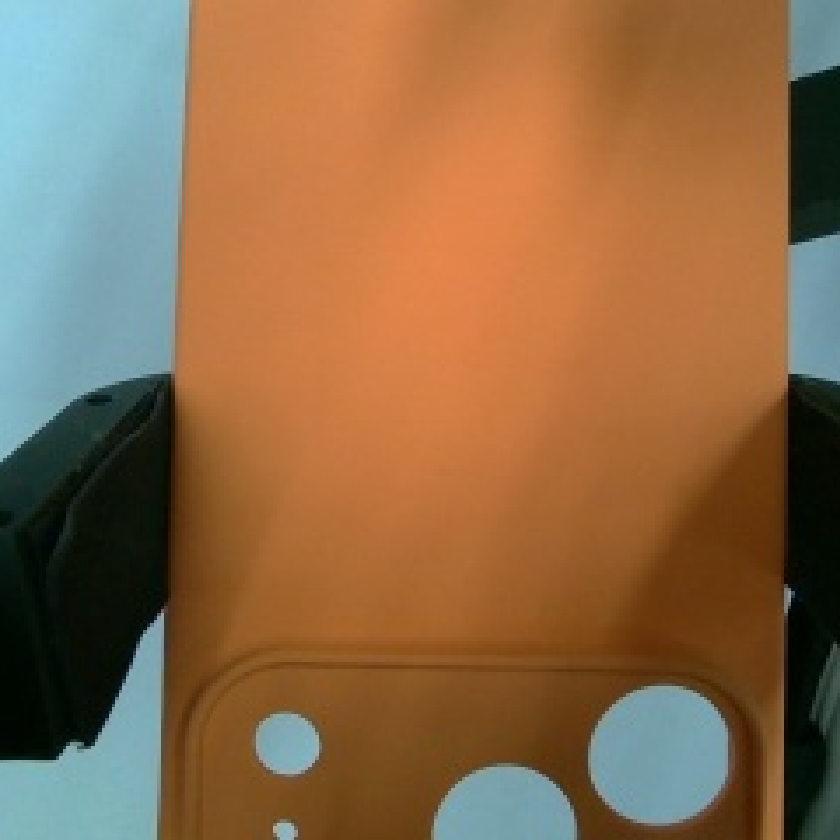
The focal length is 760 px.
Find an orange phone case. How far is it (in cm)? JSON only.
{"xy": [481, 355], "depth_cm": 8.2}
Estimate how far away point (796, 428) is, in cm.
8.3
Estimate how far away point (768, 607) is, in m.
0.082
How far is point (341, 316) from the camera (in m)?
0.082
